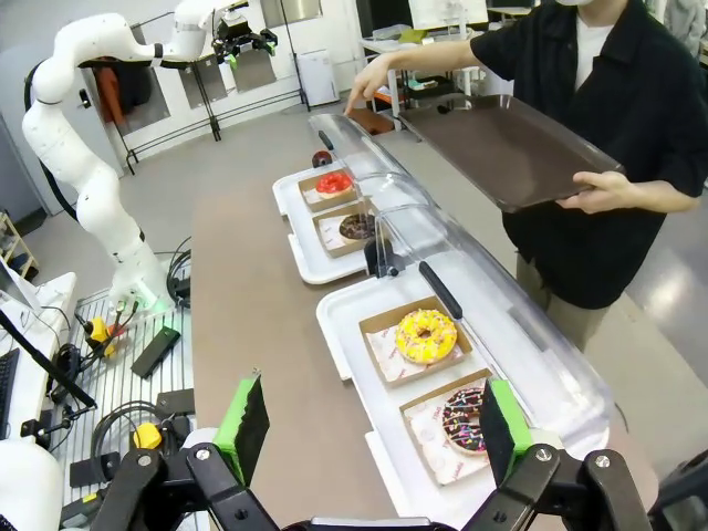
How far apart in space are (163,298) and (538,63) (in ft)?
3.439

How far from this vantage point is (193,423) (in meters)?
0.741

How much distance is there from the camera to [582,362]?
0.515 metres

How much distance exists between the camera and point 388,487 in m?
0.454

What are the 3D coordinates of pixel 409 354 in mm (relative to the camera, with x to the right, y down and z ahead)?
(83, 122, 592)

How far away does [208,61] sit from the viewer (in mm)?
3539

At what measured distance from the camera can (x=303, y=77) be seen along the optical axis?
378.5cm

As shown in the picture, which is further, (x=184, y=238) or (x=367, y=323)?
(x=184, y=238)

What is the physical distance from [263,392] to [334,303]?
19.7 centimetres

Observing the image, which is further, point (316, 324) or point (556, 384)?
point (316, 324)

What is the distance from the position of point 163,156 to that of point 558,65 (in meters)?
4.227

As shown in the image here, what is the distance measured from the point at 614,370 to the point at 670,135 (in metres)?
1.312

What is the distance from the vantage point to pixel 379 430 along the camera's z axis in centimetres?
52.2

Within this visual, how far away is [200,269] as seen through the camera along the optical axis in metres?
0.885

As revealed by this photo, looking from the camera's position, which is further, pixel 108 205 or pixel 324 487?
pixel 108 205

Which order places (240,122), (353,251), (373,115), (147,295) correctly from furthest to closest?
1. (240,122)
2. (373,115)
3. (147,295)
4. (353,251)

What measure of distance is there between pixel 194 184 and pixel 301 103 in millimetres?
1674

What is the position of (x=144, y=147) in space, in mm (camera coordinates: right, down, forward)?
(-2334, -1399, 3872)

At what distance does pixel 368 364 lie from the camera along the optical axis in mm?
611

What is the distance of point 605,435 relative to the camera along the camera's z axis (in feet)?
1.437

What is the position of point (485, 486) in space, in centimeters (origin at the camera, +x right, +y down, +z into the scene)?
(16.7, 27.3, 44.5)

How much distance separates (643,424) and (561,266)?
1047mm

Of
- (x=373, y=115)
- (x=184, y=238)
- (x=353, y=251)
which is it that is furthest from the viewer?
(x=373, y=115)
